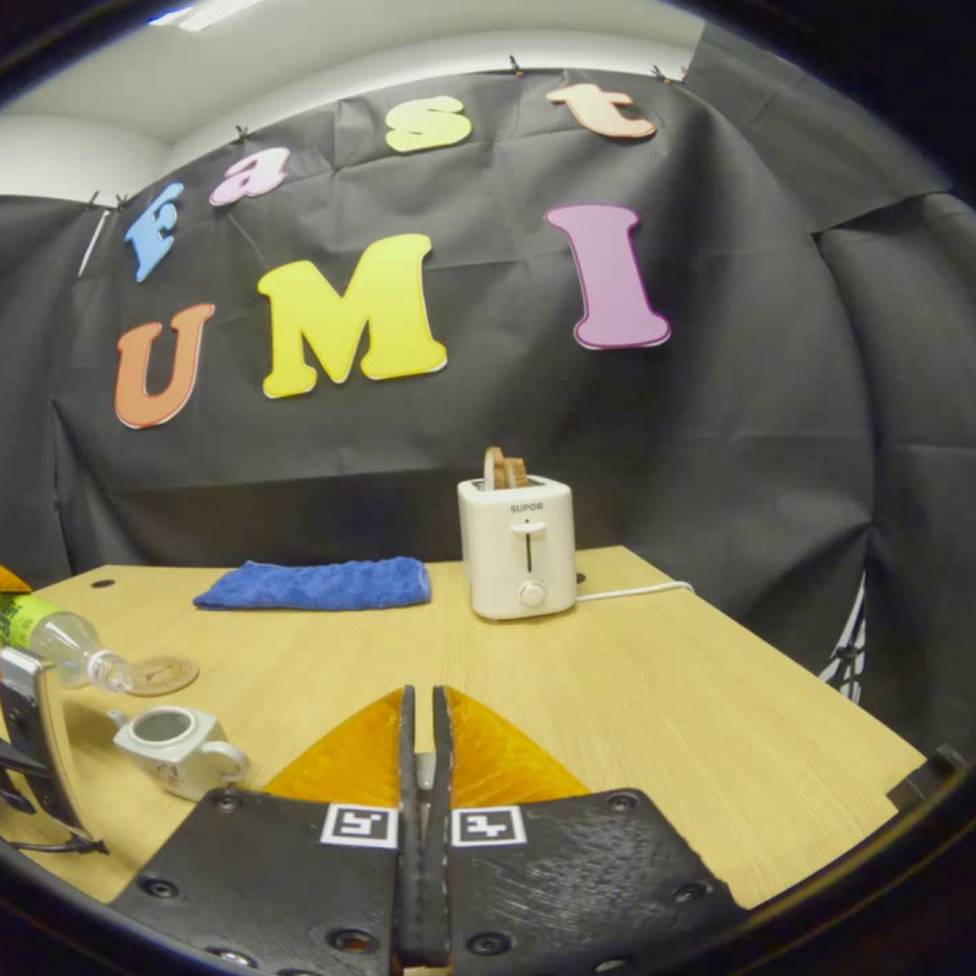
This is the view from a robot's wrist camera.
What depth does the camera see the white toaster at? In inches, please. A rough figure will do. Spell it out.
Eighteen inches.

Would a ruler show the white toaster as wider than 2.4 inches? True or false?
True.

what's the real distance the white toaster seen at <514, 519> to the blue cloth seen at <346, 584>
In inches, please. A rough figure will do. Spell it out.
Eleven inches.

